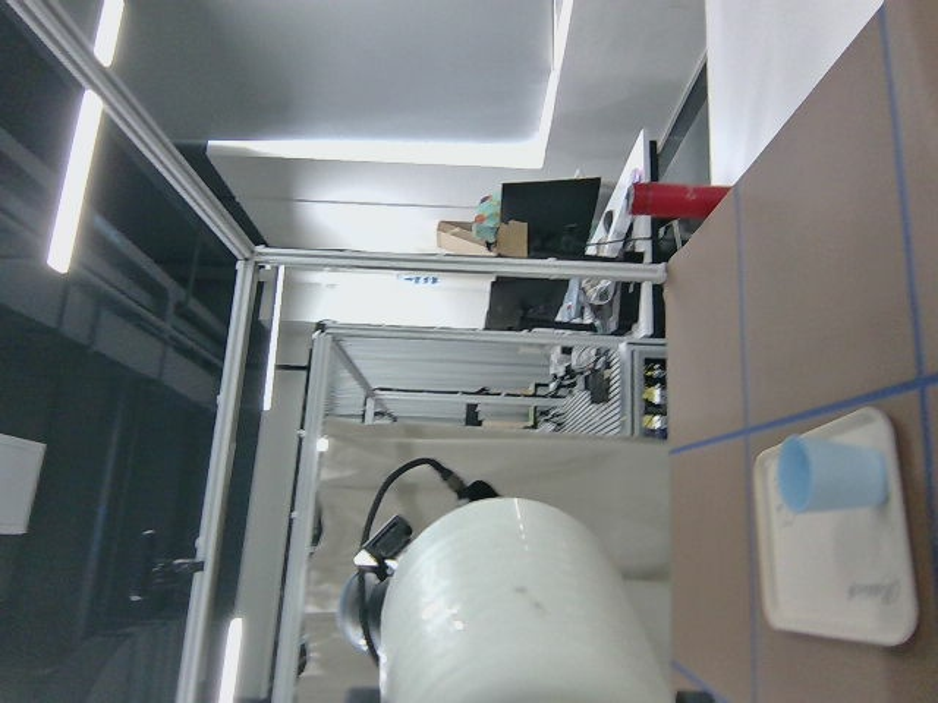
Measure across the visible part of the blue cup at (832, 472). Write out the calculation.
Real size ≈ 6.5 cm
Endpoints: (830, 441), (835, 508)
Apparent size = √((835 - 830)² + (508 - 441)²) = 67 px
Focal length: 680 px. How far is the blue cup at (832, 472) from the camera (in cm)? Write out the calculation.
Distance from the camera = focal length · real size / apparent size = 680 · 6.5 / 67 = 66.0 cm
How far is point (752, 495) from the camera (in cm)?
98.2
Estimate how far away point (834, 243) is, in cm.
78.3
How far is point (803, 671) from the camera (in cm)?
80.4
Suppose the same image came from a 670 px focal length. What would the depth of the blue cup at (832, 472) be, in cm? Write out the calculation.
Distance from the camera = focal length · real size / apparent size = 670 · 6.5 / 67 = 65.0 cm
